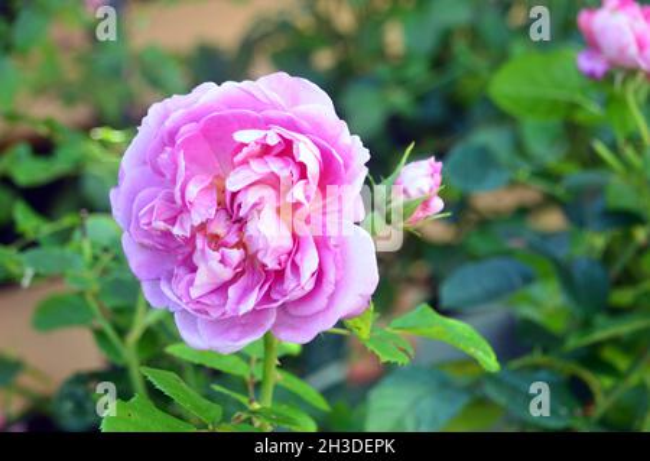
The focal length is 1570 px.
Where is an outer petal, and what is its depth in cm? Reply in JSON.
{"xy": [224, 330], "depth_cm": 47.6}
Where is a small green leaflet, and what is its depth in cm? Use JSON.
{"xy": [448, 334], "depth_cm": 53.0}
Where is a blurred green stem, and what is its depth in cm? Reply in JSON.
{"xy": [133, 346], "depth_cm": 63.8}
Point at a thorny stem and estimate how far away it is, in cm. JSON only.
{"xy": [269, 370], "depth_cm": 51.2}
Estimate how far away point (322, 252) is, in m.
0.473
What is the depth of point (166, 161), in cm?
47.7
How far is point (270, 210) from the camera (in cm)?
47.0
